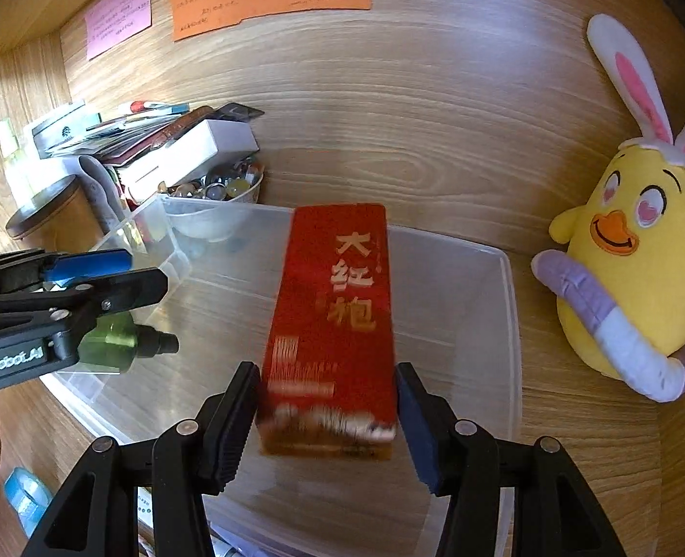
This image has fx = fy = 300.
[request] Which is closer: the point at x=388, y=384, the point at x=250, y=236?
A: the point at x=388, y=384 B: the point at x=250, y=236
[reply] A
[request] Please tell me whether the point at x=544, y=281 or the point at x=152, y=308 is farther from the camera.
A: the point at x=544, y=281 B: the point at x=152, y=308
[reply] B
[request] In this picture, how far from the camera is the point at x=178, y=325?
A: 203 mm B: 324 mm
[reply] A
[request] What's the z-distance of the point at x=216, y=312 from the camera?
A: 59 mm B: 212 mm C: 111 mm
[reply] B
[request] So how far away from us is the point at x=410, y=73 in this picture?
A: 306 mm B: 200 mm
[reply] B
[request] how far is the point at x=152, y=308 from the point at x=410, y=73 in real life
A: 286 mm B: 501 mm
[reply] A
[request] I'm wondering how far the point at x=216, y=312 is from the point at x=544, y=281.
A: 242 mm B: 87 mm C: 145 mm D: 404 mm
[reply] A
